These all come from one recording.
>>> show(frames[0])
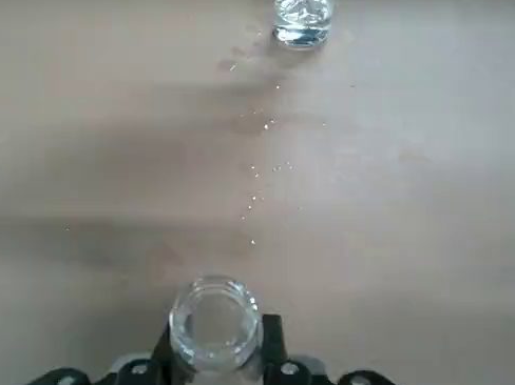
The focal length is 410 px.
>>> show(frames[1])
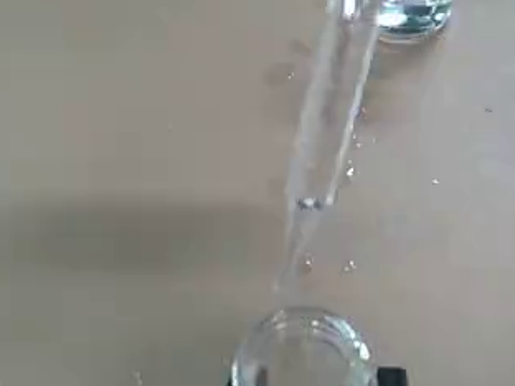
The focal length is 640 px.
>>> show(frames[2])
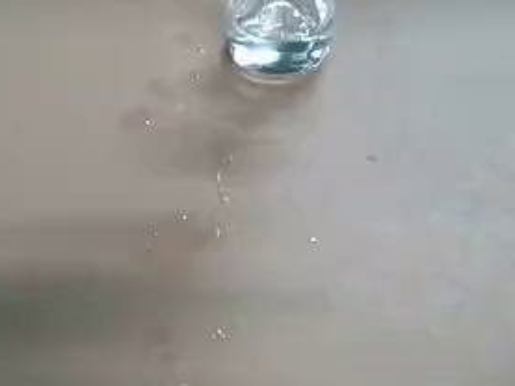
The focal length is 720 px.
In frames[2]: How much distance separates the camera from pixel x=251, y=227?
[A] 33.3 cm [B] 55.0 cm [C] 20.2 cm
A
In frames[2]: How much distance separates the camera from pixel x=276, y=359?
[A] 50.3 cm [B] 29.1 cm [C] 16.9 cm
B
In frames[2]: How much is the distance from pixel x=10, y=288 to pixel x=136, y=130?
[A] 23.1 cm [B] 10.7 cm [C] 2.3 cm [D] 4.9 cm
B
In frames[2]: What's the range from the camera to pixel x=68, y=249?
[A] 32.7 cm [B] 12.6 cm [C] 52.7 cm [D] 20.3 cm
A
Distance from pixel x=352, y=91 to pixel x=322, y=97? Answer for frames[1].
1.7 cm.
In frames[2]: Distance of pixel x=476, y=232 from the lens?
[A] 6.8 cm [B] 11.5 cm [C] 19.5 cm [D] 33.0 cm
D
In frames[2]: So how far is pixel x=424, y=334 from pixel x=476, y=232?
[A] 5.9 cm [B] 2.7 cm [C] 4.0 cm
A
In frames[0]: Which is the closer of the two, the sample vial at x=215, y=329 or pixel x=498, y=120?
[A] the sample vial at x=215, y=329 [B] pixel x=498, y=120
A
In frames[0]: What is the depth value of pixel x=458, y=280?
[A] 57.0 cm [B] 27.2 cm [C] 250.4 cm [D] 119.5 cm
B
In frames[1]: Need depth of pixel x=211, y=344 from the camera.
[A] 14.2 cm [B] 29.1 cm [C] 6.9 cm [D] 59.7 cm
B
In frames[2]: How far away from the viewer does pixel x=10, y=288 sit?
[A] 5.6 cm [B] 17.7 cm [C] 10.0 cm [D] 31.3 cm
D
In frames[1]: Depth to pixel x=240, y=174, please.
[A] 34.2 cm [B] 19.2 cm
A
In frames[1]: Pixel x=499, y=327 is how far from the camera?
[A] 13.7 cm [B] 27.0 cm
B
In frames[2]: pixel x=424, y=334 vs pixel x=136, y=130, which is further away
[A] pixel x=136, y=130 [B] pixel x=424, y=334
A
